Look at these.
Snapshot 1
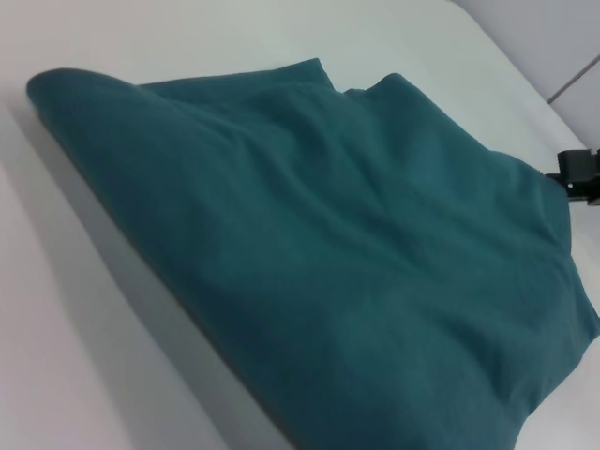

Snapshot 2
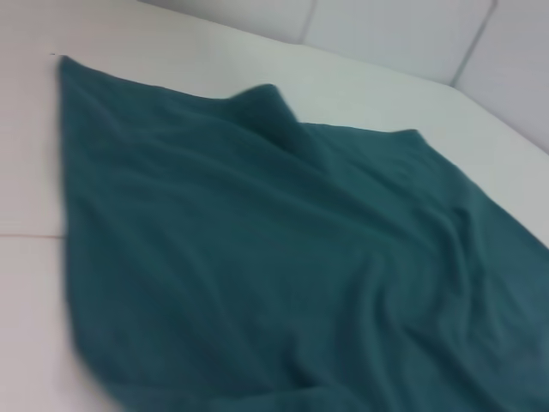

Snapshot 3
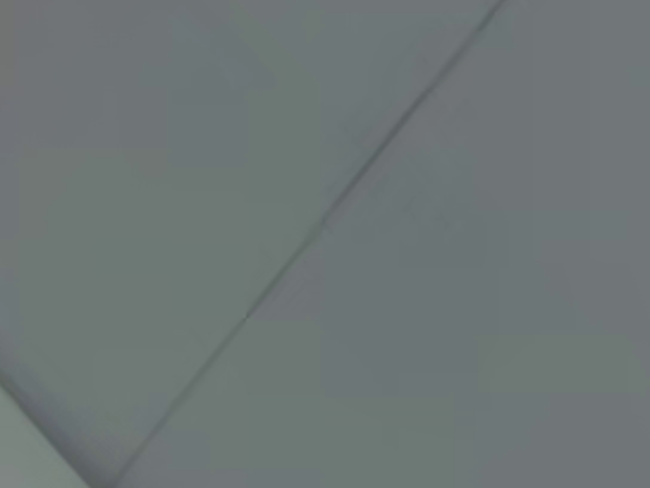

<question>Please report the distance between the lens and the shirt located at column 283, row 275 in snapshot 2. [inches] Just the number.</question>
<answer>14</answer>
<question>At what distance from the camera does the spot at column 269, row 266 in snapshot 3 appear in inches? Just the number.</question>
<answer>37</answer>
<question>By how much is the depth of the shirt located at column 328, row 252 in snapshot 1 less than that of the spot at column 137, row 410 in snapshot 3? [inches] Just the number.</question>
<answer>28</answer>
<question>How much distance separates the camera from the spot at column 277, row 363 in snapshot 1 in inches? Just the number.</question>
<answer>8</answer>
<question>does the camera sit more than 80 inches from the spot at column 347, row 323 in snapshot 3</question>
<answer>nope</answer>
